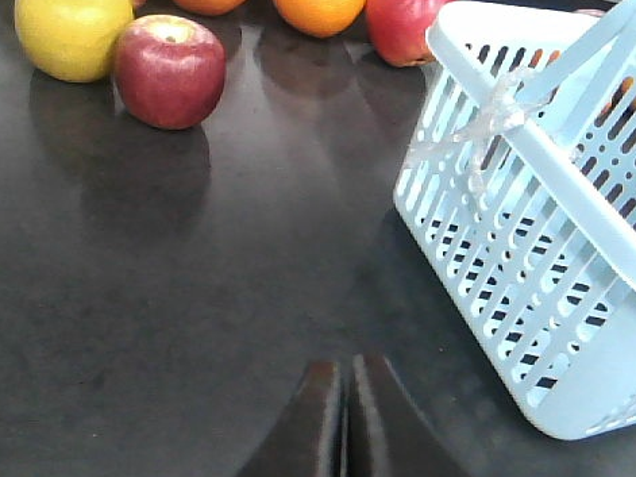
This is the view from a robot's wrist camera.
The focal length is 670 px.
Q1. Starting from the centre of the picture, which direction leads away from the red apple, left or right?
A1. right

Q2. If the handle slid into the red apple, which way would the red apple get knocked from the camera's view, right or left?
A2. left

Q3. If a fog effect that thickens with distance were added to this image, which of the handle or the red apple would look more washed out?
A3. the red apple

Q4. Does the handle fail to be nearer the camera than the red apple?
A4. no

